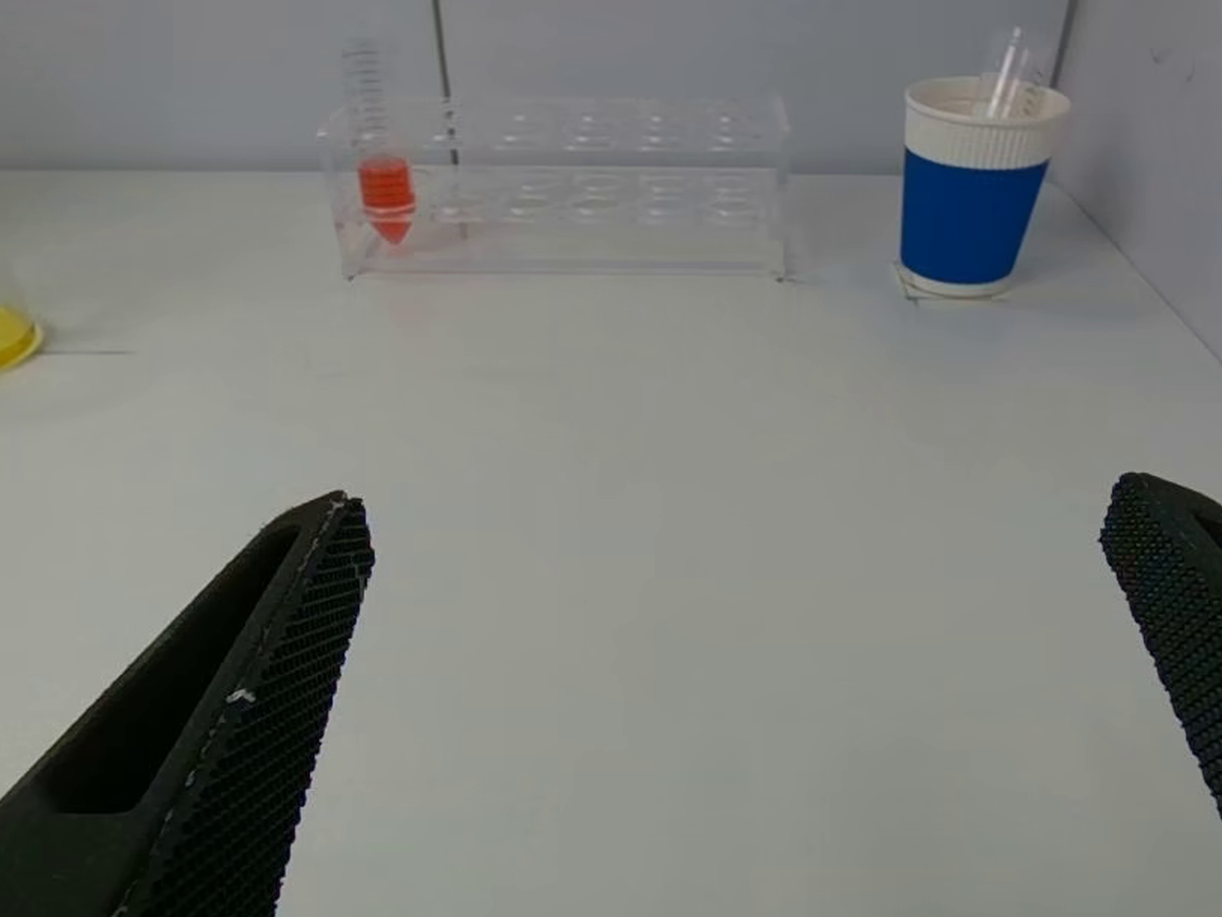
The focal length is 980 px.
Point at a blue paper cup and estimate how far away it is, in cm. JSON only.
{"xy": [978, 160], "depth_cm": 45.2}
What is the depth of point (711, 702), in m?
0.289
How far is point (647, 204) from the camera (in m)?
0.525
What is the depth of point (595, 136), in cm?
65.6
